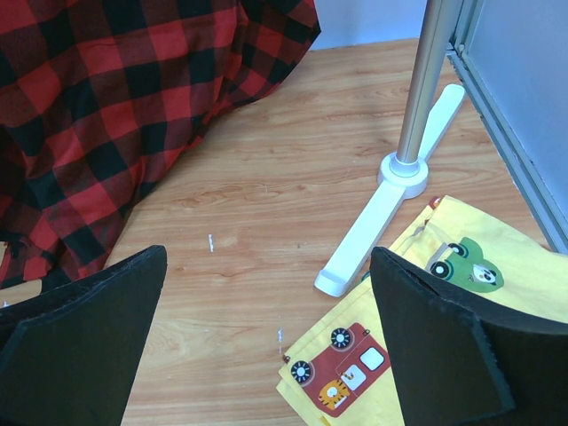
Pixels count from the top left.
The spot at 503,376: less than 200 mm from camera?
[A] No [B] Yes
B
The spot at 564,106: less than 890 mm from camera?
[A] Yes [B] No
A
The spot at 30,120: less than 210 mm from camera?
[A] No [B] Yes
A
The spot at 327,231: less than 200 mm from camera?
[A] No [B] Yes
A
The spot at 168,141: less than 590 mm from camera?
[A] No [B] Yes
B
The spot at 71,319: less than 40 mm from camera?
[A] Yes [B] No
B
